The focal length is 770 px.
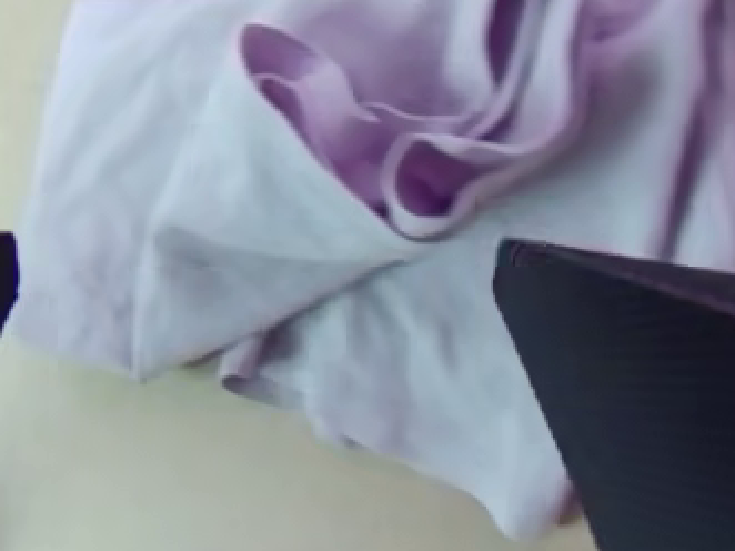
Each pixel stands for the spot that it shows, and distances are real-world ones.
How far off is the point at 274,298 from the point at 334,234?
56mm

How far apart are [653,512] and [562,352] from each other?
0.084 ft

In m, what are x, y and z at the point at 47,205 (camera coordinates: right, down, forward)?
(-0.151, -0.029, 0.341)

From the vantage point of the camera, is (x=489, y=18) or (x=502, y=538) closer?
(x=489, y=18)

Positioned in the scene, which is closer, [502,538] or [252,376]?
[502,538]

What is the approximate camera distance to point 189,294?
28.7 centimetres

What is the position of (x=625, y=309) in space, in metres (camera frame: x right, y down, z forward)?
(0.028, 0.005, 0.081)

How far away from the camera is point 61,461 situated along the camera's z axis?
38.4 cm

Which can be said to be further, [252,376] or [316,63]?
[252,376]

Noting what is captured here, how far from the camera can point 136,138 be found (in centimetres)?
31.2

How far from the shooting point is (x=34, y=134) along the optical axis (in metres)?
0.413

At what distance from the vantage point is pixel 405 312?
11.47 inches

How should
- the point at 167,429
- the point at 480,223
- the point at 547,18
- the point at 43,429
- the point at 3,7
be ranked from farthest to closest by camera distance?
the point at 3,7
the point at 43,429
the point at 167,429
the point at 480,223
the point at 547,18

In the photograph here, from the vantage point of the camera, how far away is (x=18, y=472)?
0.402 metres

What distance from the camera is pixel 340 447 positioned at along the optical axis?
0.991ft

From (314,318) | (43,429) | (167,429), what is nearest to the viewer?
(314,318)

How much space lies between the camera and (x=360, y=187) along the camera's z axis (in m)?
0.217

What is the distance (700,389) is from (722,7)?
18.2 centimetres

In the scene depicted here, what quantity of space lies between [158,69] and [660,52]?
0.666ft

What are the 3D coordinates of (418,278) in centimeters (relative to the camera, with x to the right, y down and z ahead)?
(1.9, 0.2, 28.8)

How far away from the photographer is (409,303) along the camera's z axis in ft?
0.954

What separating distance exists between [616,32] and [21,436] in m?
0.369

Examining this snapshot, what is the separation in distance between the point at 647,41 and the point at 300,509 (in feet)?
0.729
